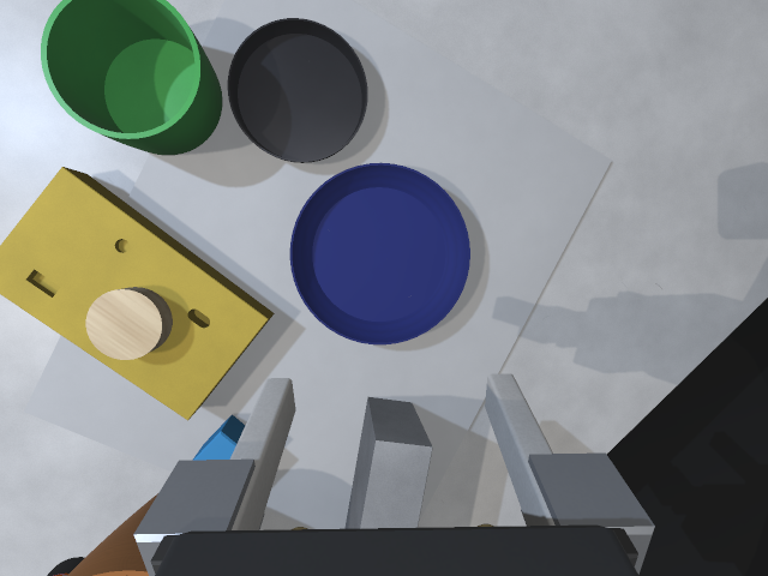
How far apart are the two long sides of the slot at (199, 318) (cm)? 0.8
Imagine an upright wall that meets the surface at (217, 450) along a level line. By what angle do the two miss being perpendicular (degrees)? 0
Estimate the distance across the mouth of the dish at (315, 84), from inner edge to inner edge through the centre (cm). 8.8
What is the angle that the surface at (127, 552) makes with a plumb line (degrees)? 4
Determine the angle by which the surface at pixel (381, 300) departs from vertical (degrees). 90
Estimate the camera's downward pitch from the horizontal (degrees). 82
